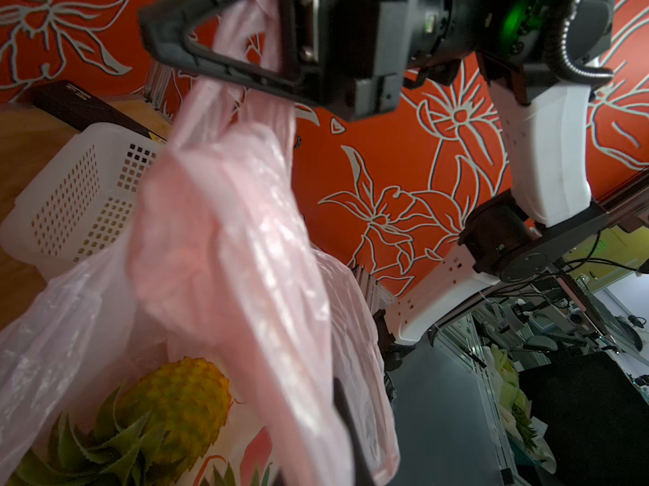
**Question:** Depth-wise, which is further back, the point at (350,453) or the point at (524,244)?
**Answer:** the point at (524,244)

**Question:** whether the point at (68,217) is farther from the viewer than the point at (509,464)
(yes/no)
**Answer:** no

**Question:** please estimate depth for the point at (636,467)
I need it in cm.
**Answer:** 107.7 centimetres

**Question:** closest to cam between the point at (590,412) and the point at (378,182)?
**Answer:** the point at (378,182)

